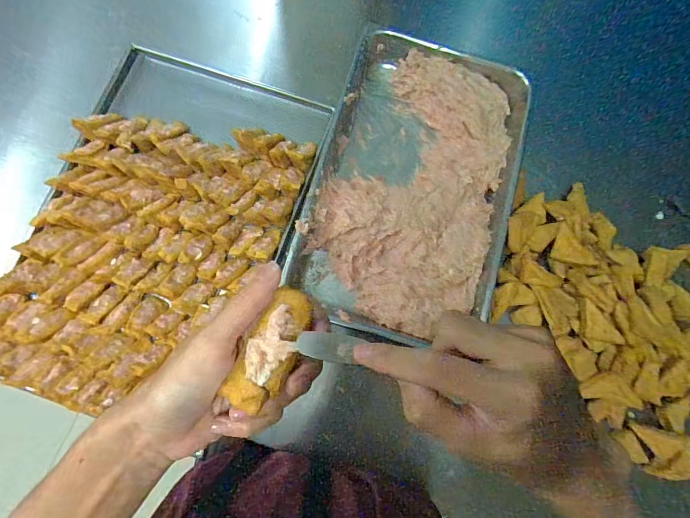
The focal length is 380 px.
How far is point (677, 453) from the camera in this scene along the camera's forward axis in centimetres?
59.6

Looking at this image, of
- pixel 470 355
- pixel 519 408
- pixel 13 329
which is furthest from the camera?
pixel 13 329

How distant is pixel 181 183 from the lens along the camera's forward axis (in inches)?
24.88

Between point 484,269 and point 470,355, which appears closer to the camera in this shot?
point 470,355

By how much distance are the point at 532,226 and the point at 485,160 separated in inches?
5.68

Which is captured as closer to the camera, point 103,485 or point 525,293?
point 103,485

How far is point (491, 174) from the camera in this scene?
0.685 meters

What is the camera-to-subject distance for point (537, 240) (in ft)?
2.145

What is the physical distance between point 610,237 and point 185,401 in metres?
0.719

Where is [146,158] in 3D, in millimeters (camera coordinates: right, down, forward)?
(-343, -173, 658)

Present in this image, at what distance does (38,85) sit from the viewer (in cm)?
102.9

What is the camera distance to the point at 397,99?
0.735 m

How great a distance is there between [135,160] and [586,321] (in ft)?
2.579

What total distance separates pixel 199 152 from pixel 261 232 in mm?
186

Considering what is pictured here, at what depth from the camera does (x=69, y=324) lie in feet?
2.010

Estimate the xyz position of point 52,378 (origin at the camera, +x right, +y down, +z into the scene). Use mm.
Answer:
(-436, 179, 568)

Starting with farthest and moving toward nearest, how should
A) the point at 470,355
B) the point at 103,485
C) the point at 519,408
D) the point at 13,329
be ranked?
the point at 13,329 → the point at 103,485 → the point at 470,355 → the point at 519,408

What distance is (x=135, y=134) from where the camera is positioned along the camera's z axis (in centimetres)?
65.6

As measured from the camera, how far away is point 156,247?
2.037 ft

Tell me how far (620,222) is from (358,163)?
46.5 centimetres

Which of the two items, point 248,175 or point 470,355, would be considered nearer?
point 470,355

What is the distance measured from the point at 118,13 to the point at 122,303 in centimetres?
101.8

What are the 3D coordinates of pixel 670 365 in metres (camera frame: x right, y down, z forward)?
(0.527, 0.173, 0.616)
